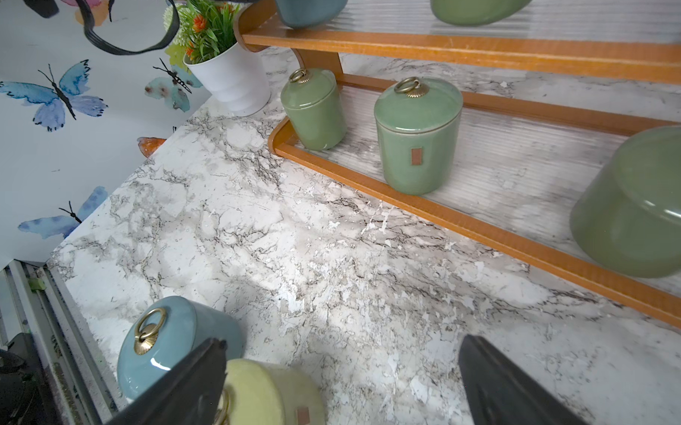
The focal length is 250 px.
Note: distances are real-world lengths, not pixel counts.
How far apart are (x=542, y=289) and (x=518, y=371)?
19.6 cm

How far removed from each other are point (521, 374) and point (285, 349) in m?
0.227

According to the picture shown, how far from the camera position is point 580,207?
20.5cm

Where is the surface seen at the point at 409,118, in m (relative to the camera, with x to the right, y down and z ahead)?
(0.060, -0.077, 0.220)

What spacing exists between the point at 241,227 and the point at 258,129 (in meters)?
0.198

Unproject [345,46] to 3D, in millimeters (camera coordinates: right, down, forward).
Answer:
(4, -133, 215)

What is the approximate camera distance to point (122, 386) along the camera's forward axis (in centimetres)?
19.6

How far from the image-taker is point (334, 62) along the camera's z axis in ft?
1.325

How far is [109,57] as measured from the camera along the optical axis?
486 mm

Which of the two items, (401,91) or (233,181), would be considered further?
(233,181)

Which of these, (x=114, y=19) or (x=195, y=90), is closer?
(x=114, y=19)

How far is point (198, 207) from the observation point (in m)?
0.398

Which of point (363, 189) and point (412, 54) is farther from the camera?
point (363, 189)

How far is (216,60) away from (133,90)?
0.939 feet

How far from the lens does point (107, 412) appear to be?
28.8cm

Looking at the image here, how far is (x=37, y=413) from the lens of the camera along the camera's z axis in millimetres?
275

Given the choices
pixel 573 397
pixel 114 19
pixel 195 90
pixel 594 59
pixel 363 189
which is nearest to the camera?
pixel 594 59

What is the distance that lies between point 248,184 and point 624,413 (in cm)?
43.7

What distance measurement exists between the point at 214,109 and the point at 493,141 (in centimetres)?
54.2

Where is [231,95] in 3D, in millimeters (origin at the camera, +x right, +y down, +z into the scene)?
(-198, -198, 448)

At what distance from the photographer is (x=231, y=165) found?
0.430 metres

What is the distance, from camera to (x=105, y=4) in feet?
1.508

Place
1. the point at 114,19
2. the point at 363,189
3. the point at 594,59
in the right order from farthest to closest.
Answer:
1. the point at 114,19
2. the point at 363,189
3. the point at 594,59
